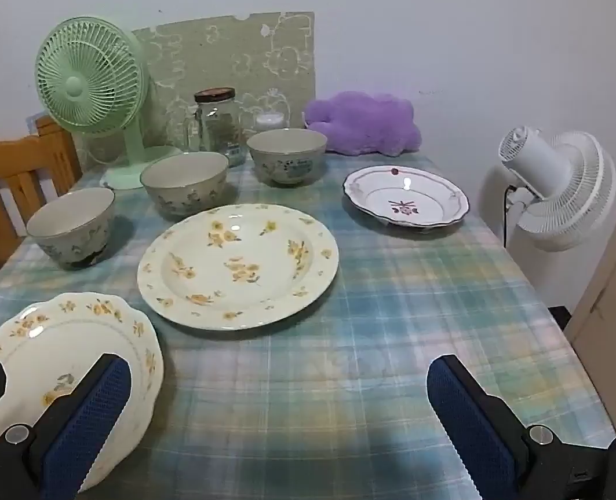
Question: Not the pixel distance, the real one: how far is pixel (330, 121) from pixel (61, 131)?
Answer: 0.580 meters.

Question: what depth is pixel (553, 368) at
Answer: 0.265 meters.

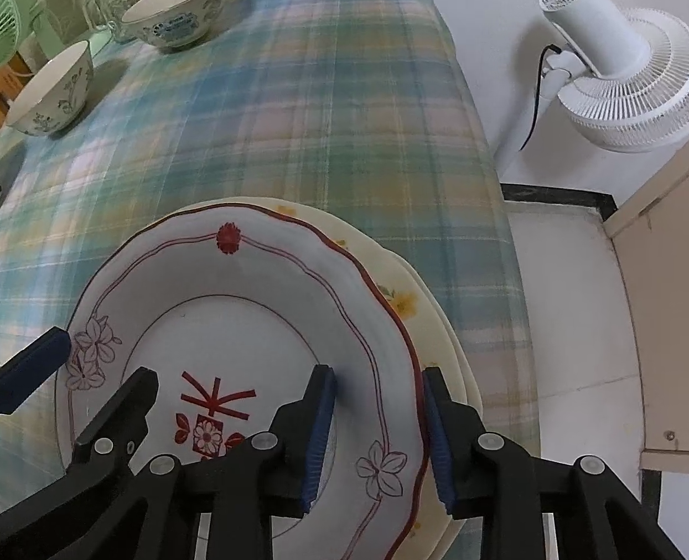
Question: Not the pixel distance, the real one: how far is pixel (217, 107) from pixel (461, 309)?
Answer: 0.237 meters.

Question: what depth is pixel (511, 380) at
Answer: 0.159 meters.

